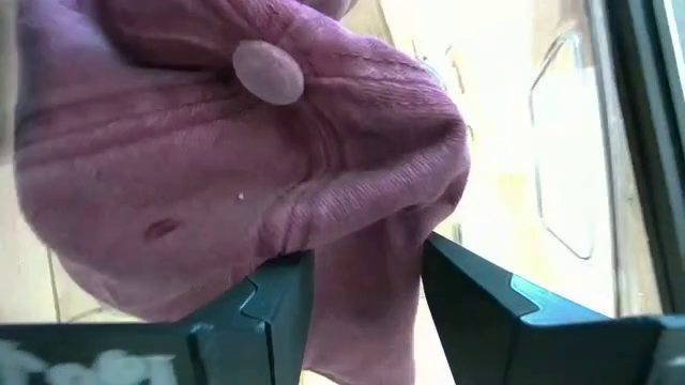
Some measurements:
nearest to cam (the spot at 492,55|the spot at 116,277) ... The spot at 116,277.
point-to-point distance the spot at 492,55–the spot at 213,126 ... 18.7 cm.
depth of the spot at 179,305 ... 8.3 cm.
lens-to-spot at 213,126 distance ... 7.9 cm.
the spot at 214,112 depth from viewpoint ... 8.0 cm.
